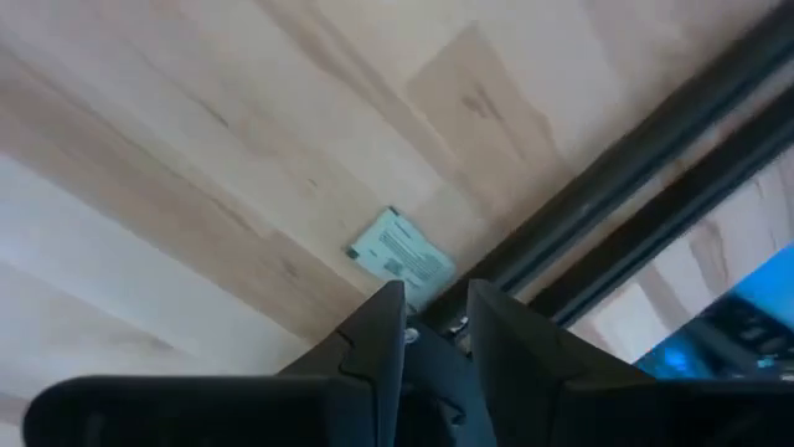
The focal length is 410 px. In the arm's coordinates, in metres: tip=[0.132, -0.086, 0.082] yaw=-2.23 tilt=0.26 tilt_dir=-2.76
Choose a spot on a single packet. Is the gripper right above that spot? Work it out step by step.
Single packet: at (403, 258)
Spot straight below the gripper: (374, 167)
Error right in the picture ≈ 0.014 m
Error up in the picture ≈ -0.052 m
Picture right, in the arm's axes = (cos(yaw), sin(yaw)) = (cos(-2.23), sin(-2.23)) = (-0.612, -0.790)
Picture up, in the arm's axes = (-sin(yaw), cos(yaw)) = (0.790, -0.612)
Move = error right * picture right + error up * picture up = 0.014 * (-0.612, -0.790) + (-0.052) * (0.790, -0.612) = (-0.050, 0.021) m
New position = tip + move = (0.132, -0.086) + (-0.050, 0.021) = (0.082, -0.065) m
Length of the move = sqrt((-0.050)^2 + 0.021^2) = 0.054 m
Lined up (within 0.02 m)? 0.054 >= 0.02, so no
